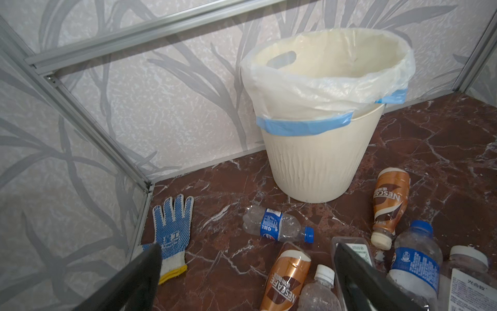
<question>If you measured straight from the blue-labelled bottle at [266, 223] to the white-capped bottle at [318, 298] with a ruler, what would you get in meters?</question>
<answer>0.148 m</answer>
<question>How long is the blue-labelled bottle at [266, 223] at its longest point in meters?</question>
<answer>0.156 m</answer>
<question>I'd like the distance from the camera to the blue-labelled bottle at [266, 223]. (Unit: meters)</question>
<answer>0.385 m</answer>
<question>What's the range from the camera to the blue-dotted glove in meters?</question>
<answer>0.490 m</answer>
